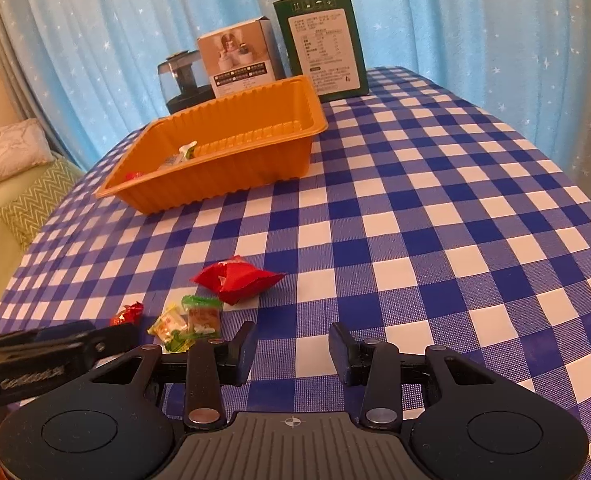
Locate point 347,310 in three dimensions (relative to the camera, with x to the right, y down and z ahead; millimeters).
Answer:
(34, 46, 192)

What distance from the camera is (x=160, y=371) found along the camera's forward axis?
7.8 cm

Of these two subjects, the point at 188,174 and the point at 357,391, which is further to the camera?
the point at 188,174

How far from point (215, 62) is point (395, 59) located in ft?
1.518

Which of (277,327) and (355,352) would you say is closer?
(355,352)

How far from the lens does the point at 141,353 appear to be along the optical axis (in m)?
0.079

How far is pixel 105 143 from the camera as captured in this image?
1157 mm

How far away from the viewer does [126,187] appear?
11.39 inches

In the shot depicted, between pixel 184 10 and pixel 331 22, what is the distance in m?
0.592

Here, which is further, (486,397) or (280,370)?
(280,370)

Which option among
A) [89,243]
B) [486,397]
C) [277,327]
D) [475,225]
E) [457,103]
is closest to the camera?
[486,397]

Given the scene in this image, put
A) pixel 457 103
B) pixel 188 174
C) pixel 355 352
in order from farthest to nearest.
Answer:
pixel 457 103 → pixel 188 174 → pixel 355 352

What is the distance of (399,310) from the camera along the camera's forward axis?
0.595ft

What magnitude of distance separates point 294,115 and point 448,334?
38.0cm

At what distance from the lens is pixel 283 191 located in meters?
0.313

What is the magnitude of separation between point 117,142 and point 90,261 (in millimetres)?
1112

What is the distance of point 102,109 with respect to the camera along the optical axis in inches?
40.71

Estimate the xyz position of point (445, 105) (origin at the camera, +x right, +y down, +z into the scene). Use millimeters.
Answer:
(232, -211, 395)

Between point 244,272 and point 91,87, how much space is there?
52.12 inches

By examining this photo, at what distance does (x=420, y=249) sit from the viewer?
0.702ft

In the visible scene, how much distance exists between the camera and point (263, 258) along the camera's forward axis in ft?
0.812

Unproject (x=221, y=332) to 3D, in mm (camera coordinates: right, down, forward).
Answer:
(-52, 64, 199)

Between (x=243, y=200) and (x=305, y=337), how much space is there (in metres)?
0.183
